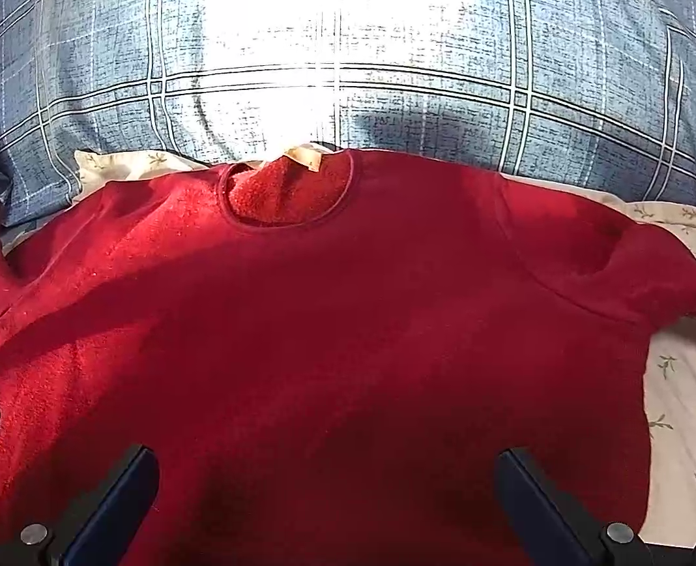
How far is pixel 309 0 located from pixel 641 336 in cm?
32.0

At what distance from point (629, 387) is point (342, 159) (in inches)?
9.61

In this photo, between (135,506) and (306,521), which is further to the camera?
(306,521)

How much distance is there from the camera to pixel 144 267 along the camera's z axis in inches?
8.63

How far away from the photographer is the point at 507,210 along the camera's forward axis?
0.250m

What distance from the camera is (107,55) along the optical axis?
0.284 meters

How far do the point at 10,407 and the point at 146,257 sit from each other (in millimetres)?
123

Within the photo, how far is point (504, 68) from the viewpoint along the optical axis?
0.274 meters

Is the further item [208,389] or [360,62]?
[360,62]

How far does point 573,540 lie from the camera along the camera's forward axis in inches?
2.39

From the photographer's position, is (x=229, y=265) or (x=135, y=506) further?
(x=229, y=265)

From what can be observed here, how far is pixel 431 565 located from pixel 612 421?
0.087m

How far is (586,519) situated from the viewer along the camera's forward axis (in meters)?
0.066

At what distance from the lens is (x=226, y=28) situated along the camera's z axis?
0.278 metres

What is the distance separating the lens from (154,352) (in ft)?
0.569

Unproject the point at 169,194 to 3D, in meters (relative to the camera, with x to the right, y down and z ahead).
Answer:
(-0.129, -0.068, 0.272)

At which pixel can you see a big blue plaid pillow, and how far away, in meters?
[380, 47], 0.279 meters

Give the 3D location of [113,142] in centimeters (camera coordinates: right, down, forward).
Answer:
(-22.0, -14.2, 32.2)
